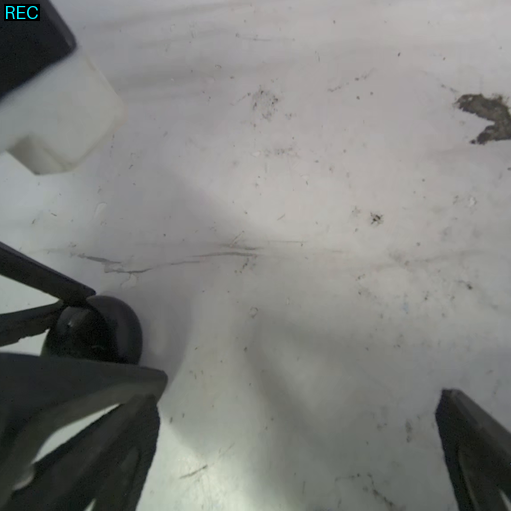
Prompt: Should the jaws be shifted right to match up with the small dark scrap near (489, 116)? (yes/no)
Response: yes

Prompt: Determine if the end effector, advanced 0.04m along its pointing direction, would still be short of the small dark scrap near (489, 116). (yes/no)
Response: yes

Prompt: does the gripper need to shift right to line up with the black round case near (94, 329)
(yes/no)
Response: no

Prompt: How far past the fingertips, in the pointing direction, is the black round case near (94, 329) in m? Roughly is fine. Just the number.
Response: 0.05

